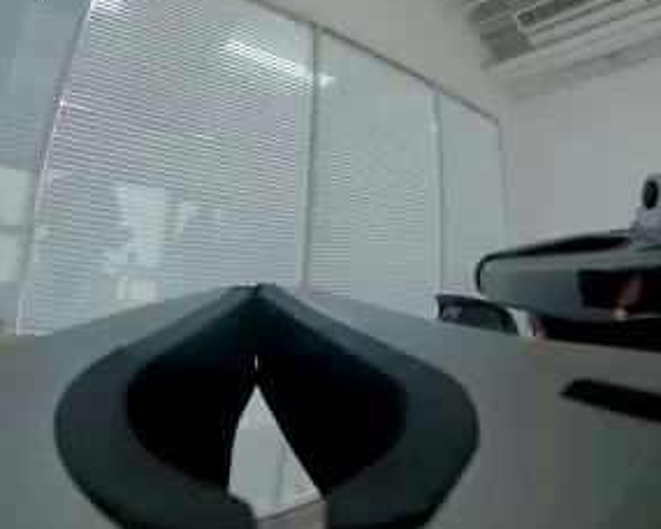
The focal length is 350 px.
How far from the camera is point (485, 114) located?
9.001 feet

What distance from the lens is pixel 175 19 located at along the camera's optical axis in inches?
41.74

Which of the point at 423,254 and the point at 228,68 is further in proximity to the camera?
the point at 423,254

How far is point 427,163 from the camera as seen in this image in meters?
2.19

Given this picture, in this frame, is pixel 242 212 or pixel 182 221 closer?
pixel 182 221

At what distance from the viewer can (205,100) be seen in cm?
121.1

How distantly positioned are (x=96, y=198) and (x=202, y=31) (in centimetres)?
82.1

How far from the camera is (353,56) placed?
5.593 feet

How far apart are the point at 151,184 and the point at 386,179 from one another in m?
1.25

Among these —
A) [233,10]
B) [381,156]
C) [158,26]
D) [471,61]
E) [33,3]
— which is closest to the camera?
[33,3]

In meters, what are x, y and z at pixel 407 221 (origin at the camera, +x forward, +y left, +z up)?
(2.075, -0.445, 0.234)

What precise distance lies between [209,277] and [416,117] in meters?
1.60

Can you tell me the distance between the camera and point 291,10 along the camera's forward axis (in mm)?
1392

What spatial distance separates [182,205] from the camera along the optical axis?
1.22 m

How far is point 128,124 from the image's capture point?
103.9 centimetres

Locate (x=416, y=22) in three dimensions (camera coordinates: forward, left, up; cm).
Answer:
(207.3, -69.0, 163.4)

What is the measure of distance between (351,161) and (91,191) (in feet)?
4.01

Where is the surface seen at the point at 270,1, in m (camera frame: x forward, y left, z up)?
(1.307, 0.250, 1.220)

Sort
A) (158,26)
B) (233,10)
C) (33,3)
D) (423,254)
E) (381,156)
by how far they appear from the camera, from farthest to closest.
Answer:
(423,254), (381,156), (233,10), (158,26), (33,3)

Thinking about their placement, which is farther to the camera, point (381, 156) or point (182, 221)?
point (381, 156)

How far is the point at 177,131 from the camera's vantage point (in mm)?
1161

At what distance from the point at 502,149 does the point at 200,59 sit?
274.4 centimetres

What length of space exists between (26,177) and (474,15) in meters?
3.65
